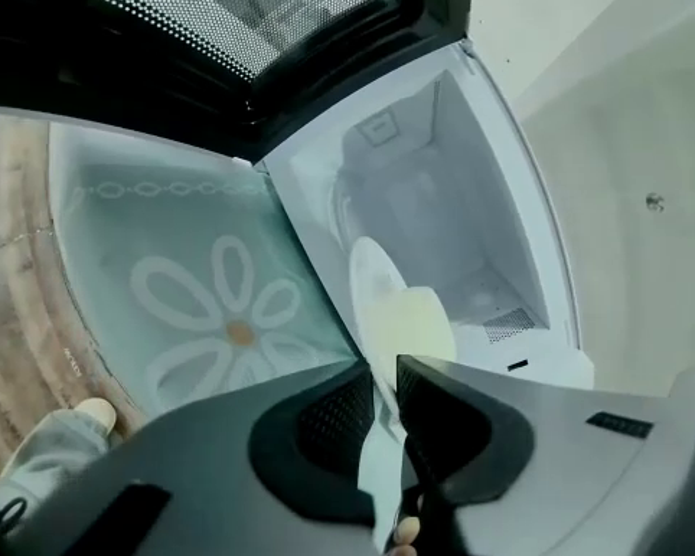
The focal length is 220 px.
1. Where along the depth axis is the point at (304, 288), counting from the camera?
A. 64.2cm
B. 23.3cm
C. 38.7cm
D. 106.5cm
B
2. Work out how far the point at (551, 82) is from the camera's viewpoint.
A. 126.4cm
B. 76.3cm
B
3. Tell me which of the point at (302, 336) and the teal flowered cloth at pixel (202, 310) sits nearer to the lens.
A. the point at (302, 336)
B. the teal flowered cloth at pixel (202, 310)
B
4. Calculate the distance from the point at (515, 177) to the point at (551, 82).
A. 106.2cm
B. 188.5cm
B
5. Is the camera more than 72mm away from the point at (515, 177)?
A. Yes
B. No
A
